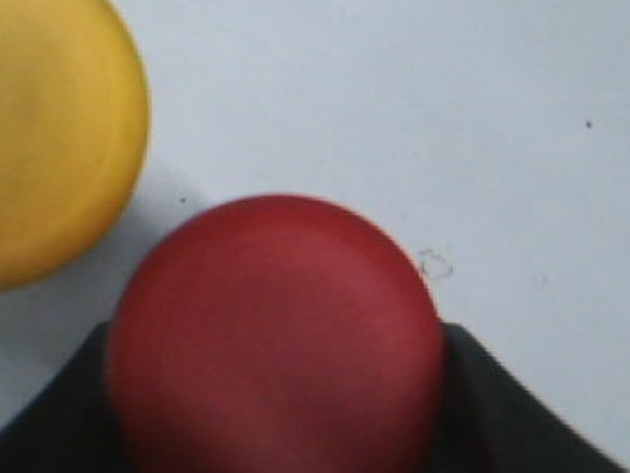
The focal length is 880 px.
point (435, 160) distance from viewpoint:
8 inches
estimated depth of point (178, 246):
4 inches
point (537, 355) depth:
8 inches
point (378, 54) z-depth:
8 inches
